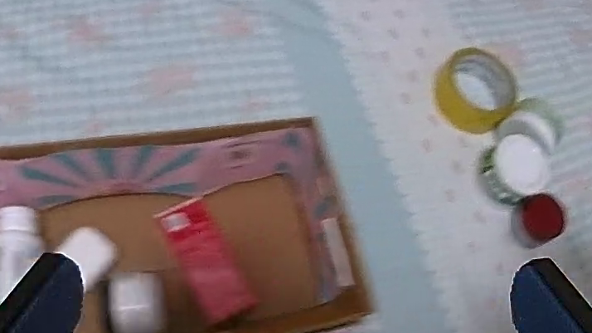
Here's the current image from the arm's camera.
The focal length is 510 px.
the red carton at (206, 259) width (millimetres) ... 44
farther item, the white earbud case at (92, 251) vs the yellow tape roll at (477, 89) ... yellow tape roll
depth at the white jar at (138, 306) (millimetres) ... 354
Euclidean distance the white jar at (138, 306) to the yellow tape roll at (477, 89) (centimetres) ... 43.5
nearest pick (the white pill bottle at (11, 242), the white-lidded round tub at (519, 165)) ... white pill bottle
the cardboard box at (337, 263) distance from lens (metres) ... 0.382
